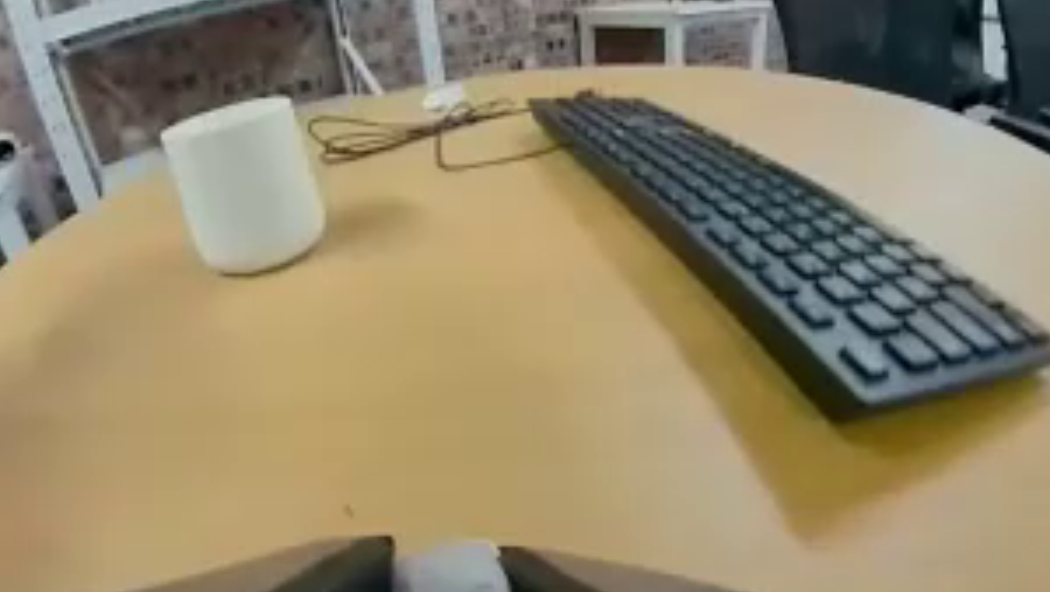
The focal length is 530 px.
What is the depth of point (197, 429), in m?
0.195
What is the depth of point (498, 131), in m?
0.519
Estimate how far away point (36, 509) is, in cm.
16.2
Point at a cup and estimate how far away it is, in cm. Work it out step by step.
Pixel: (246, 187)
Opposite edges: (224, 109), (273, 267)
Apparent span = sqrt((273 - 224)^2 + (267 - 109)^2) = 165 px
Real span ≈ 9.4 cm
Distance = focal length * real span / apparent span = 530 * 9.4 / 165 = 30.2 cm
